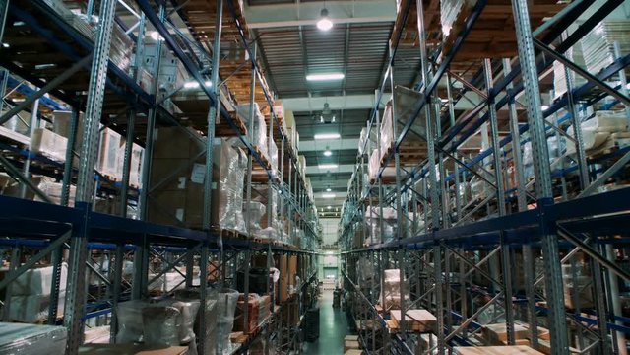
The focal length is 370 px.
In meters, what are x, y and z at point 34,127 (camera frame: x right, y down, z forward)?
(-4.55, -0.81, 5.93)

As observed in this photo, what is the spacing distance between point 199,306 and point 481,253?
7.67 m

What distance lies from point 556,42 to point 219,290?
7.75 metres

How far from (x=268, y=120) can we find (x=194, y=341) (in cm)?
649

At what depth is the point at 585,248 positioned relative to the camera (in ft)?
5.63

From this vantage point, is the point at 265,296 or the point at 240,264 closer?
the point at 265,296

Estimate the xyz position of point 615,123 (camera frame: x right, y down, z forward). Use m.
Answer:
(4.04, -0.72, 4.91)

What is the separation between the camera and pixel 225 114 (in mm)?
4715

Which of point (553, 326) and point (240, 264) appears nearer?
point (553, 326)

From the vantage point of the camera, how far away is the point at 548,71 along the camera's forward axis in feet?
24.0

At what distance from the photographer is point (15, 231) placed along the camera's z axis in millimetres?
2486

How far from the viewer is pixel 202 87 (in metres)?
4.03

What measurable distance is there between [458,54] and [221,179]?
2.88 metres

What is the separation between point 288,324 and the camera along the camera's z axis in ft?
32.4

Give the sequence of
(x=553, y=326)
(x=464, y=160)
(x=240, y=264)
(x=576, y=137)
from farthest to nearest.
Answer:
(x=240, y=264)
(x=464, y=160)
(x=576, y=137)
(x=553, y=326)

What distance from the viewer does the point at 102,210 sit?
6.75m

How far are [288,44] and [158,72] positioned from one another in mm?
7535

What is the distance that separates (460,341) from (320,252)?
80.7 ft

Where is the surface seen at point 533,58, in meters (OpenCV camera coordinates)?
(1.20, -0.65, 2.01)

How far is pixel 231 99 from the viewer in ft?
22.8

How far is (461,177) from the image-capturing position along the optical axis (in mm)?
8500

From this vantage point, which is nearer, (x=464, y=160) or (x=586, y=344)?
(x=586, y=344)

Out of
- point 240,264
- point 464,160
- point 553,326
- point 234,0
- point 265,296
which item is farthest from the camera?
point 240,264
